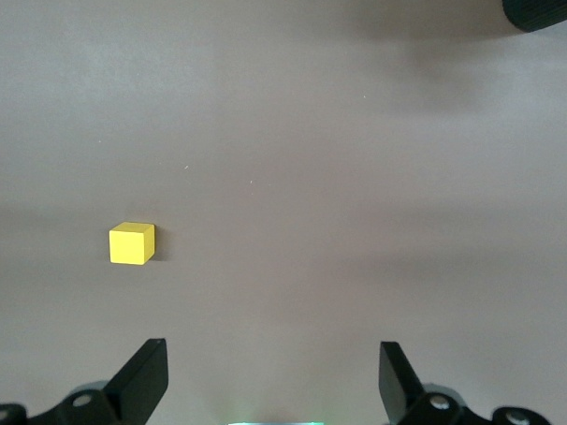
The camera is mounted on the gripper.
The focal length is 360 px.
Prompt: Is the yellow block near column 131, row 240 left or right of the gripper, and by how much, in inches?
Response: 9.1 inches to the left

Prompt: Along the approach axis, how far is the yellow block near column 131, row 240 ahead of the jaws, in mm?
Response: Approximately 361 millimeters

